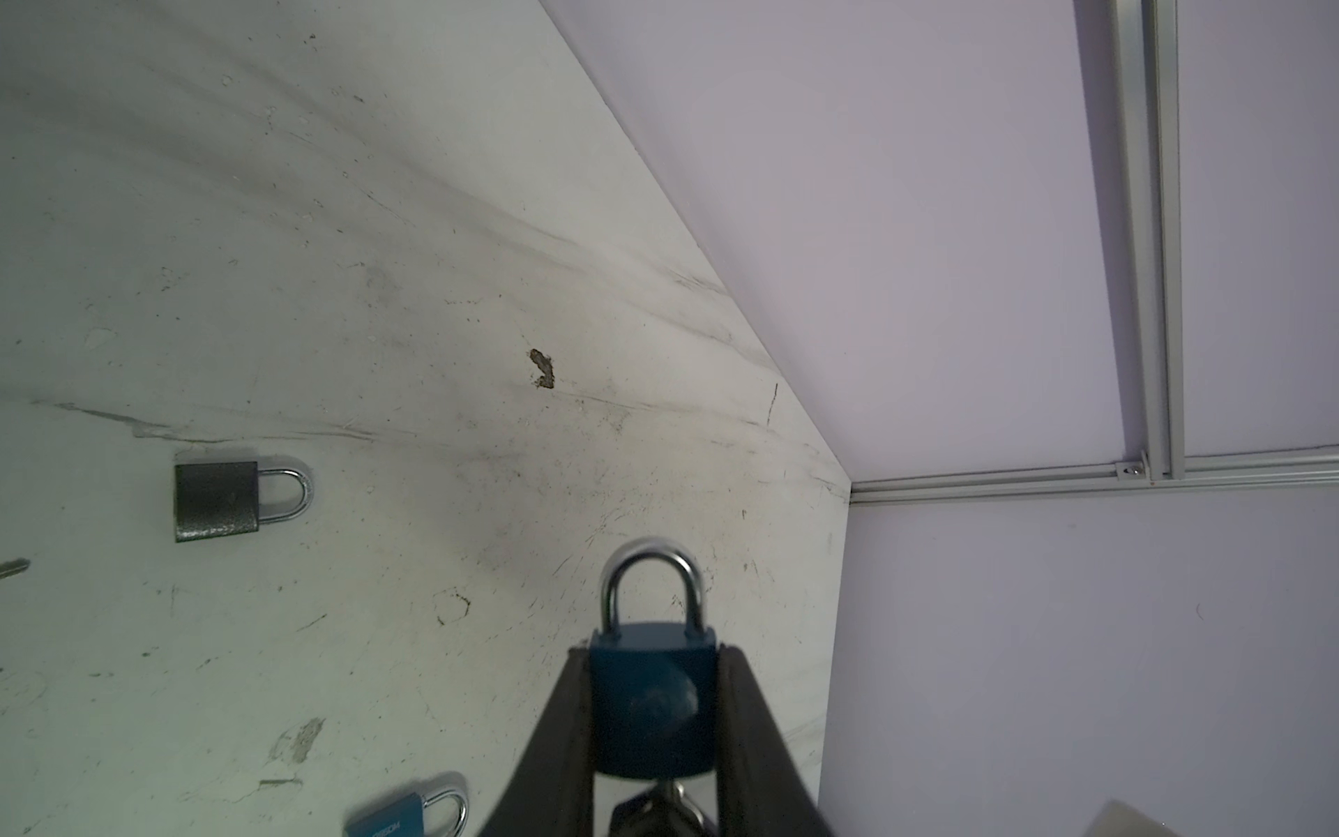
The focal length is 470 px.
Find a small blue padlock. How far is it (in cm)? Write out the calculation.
Pixel: (653, 660)
Opposite edges: (590, 658), (716, 658)
Size in pixels = 716 − 590 = 126 px
Physical size ≈ 2.3 cm
Distance from the camera = focal length × physical size / size in pixels = 470 × 2.3 / 126 = 8.6 cm
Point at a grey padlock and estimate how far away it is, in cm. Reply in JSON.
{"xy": [216, 486], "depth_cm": 21.4}
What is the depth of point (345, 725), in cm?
24.6
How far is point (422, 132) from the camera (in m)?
0.33
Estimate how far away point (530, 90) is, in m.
0.41
